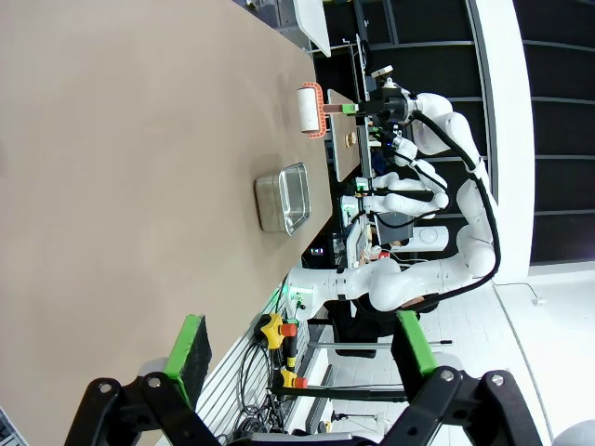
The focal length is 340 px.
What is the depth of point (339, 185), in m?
2.24
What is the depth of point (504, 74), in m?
3.41
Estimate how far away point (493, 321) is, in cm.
322.8
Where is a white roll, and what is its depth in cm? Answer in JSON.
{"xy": [307, 95], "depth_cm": 74.6}
